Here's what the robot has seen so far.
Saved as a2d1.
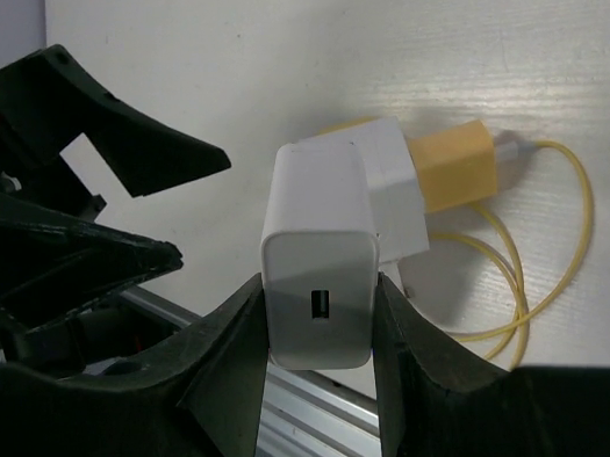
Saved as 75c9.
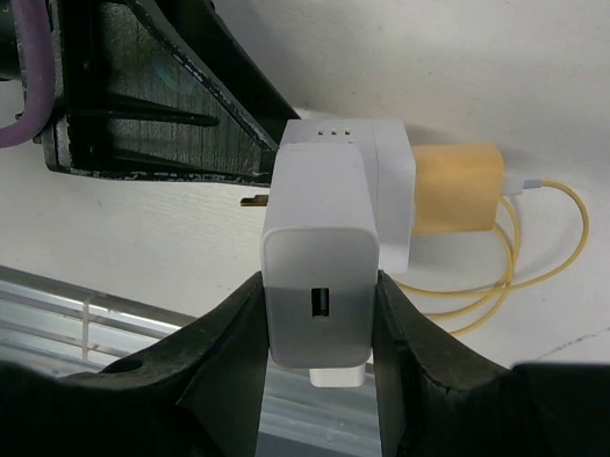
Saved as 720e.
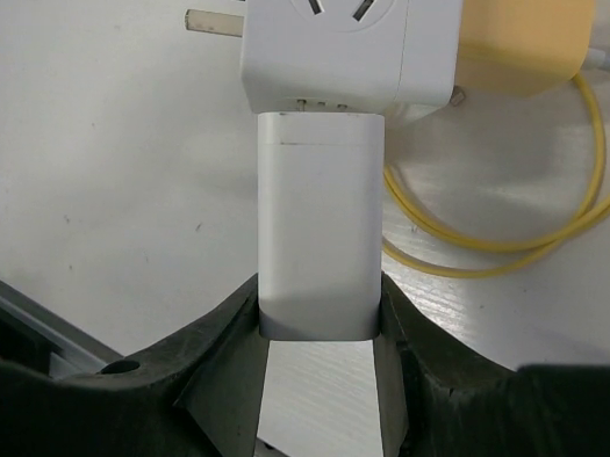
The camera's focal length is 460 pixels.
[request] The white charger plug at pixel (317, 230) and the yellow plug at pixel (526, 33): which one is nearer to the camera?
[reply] That's the white charger plug.
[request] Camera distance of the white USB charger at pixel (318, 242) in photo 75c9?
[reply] Maybe 120 millimetres.
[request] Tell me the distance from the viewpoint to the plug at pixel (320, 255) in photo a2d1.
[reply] Estimated at 120 millimetres.
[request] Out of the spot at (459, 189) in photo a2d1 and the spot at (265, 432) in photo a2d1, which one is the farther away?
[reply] It's the spot at (265, 432) in photo a2d1.
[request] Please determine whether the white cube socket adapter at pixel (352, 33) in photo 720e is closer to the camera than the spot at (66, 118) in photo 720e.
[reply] Yes
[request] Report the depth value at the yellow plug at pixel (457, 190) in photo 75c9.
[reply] Roughly 207 millimetres.
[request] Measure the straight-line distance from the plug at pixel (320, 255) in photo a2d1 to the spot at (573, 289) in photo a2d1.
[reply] About 185 millimetres, straight-line.
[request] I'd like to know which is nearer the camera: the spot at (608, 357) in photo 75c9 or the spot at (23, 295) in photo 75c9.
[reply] Looks like the spot at (608, 357) in photo 75c9.
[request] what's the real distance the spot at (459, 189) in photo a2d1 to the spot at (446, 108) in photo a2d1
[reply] I'd say 65 millimetres.
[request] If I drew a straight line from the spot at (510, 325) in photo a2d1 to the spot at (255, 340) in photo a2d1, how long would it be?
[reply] Somewhere around 199 millimetres.
